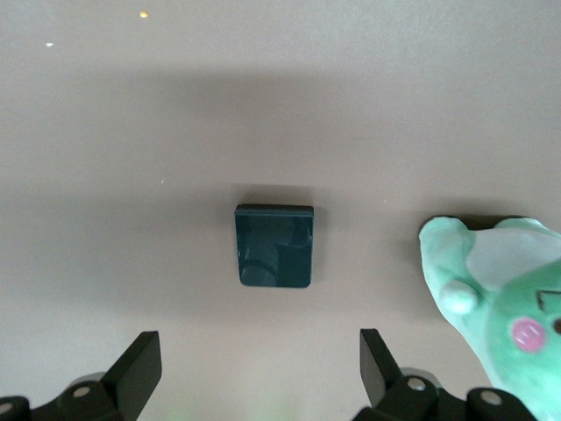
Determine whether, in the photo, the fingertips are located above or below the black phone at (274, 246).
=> Below.
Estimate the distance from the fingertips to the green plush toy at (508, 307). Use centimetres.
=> 14.1 cm.
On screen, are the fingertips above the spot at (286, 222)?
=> No.
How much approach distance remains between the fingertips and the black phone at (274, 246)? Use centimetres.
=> 15.5 cm.
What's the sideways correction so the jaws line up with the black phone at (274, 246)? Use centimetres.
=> 0.5 cm to the right.
